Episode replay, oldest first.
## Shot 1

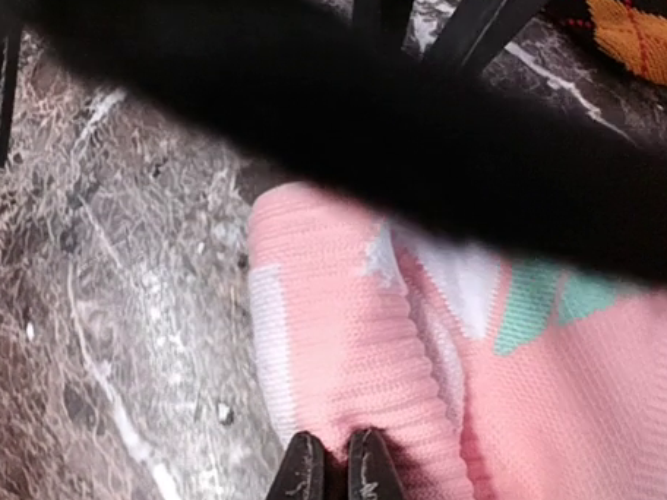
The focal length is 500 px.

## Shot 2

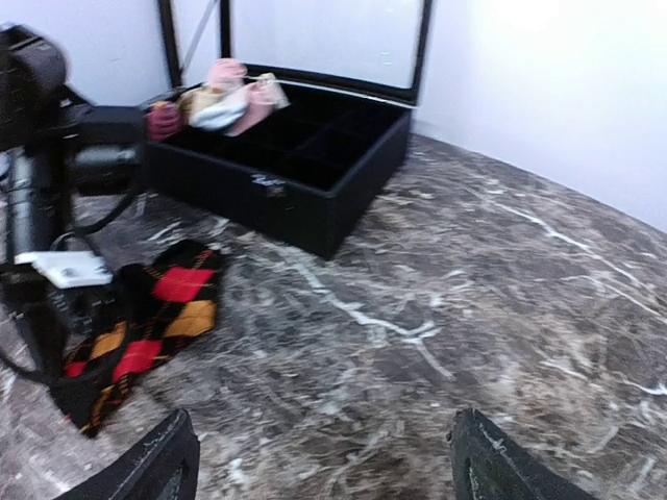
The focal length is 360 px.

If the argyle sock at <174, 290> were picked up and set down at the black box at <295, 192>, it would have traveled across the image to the right.
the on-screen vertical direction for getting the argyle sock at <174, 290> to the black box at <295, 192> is up
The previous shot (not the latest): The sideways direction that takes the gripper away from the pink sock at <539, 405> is left.
